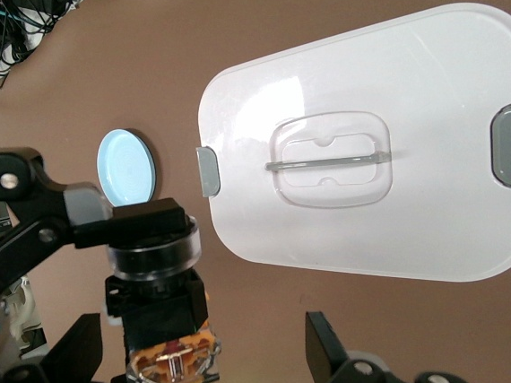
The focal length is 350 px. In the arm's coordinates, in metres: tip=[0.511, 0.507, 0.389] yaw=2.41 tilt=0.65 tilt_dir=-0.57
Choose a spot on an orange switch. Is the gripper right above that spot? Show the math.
Orange switch: pixel (175, 363)
Where the gripper would land: (353, 210)
Offset right in the picture ≈ -0.069 m
Offset up in the picture ≈ -0.086 m
Picture right, in the arm's axes = (cos(yaw), sin(yaw)) = (cos(2.41), sin(2.41)) = (-0.744, 0.668)
Picture up, in the arm's axes = (-sin(yaw), cos(yaw)) = (-0.668, -0.744)
Move = offset right × picture right + offset up × picture up = -0.069 × (-0.744, 0.668) + (-0.086) × (-0.668, -0.744) = (0.109, 0.018) m
Target = tip + move = (0.511, 0.507) + (0.109, 0.018) = (0.620, 0.525) m
Distance to move = √(0.109² + 0.018²) = 0.110 m
Lined up (within 0.02 m)? 0.110 ≥ 0.02, so no
